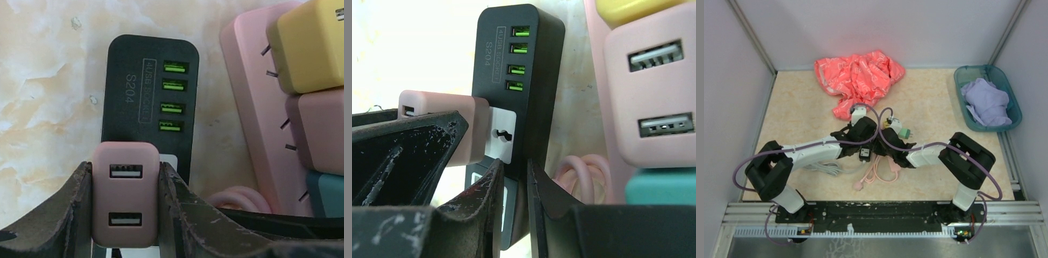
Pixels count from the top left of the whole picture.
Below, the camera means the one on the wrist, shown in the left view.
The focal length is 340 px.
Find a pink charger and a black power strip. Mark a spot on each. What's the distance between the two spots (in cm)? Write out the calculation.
Pink charger: pixel (124, 175), depth ≈ 12.6 cm
Black power strip: pixel (146, 88), depth ≈ 17.3 cm
Difference across the image ≈ 3.9 cm
Depth difference = 17.3 - 12.6 = 4.7 cm
Distance = √(difference across the image² + depth difference²) = √(3.9² + 4.7²) = 6.1 cm
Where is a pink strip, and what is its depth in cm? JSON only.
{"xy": [248, 73], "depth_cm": 18.0}
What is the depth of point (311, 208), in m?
0.183
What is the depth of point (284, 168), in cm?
18.2
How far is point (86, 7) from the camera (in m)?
0.200
